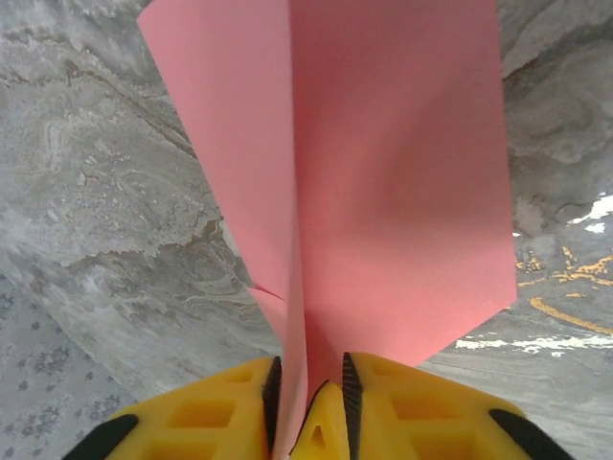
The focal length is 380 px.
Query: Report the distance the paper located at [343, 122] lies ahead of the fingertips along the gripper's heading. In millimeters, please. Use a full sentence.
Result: In the pointing direction, the distance still to close between the jaws and the paper located at [343, 122] is 25 mm.
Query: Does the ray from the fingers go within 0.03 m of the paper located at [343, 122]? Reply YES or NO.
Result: NO
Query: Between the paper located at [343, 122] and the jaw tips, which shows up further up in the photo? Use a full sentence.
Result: The paper located at [343, 122] is further up in the photo.
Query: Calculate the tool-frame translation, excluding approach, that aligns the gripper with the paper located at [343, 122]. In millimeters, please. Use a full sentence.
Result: The in-plane displacement from the gripper axis to the paper located at [343, 122] amounts to 8 mm right and 57 mm up.
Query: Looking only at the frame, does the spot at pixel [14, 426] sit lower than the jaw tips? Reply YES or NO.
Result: YES.
